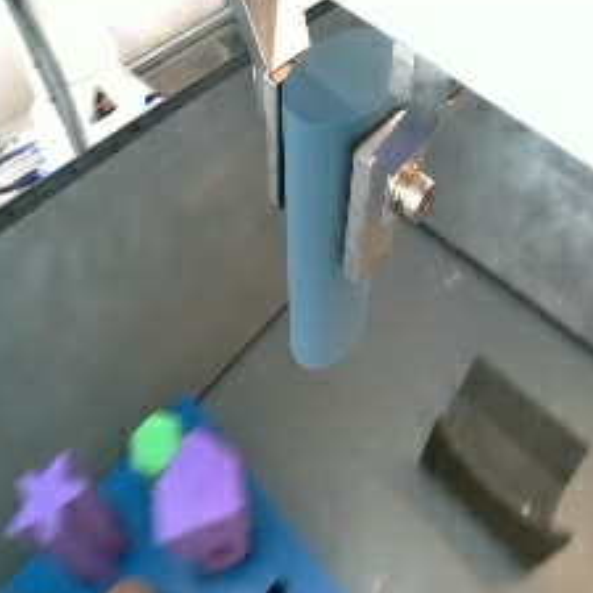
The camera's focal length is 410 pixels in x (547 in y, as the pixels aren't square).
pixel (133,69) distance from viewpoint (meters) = 0.831
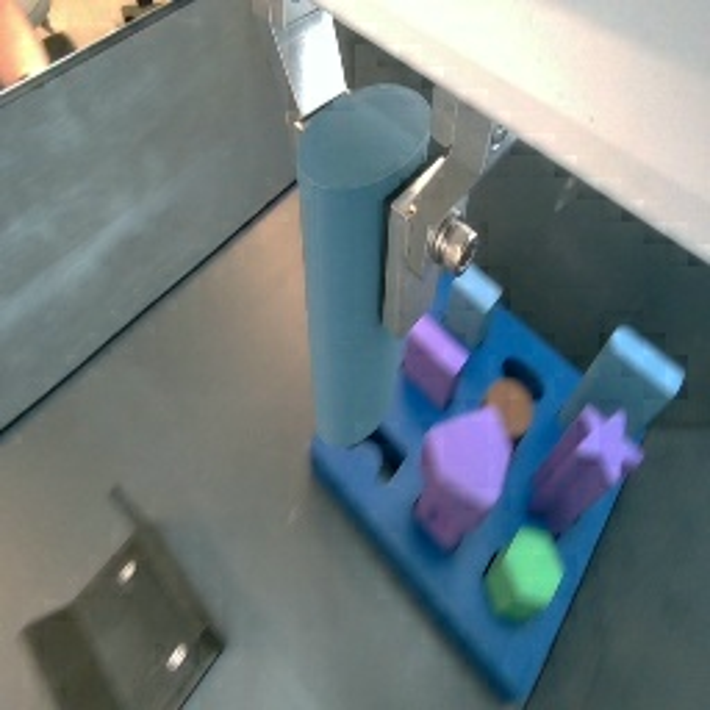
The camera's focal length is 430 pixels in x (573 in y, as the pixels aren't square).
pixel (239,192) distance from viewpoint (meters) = 0.572
